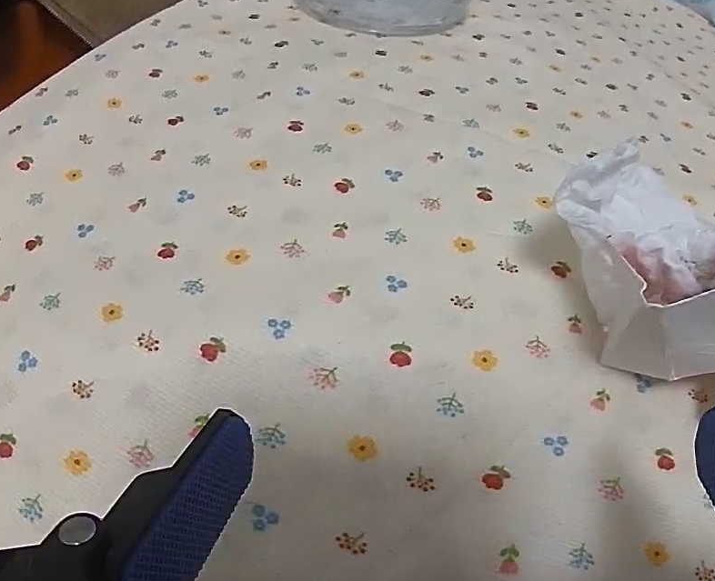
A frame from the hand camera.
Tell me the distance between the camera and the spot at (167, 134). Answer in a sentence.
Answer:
The spot at (167, 134) has a depth from the camera of 232 mm.
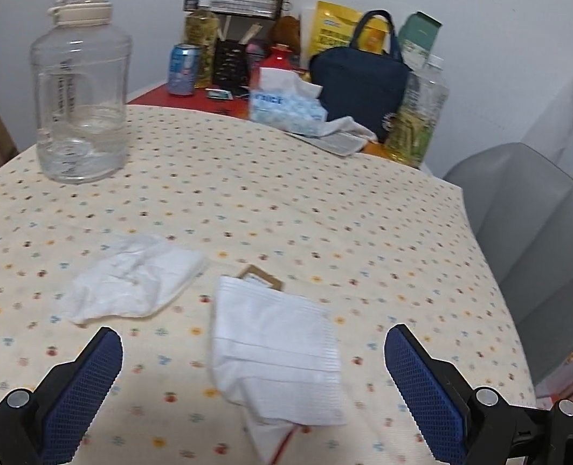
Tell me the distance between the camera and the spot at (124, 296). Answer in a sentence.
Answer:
The spot at (124, 296) has a depth from the camera of 210 mm.
